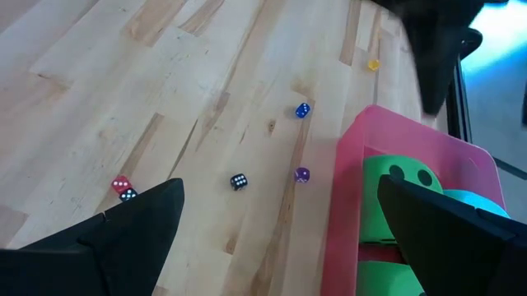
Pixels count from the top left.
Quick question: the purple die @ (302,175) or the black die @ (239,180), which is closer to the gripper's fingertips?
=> The black die.
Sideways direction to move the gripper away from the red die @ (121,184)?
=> Right.
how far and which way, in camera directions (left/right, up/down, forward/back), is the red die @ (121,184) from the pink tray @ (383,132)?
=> 0.281 metres left, then 0.053 metres down, then 0.089 metres back.
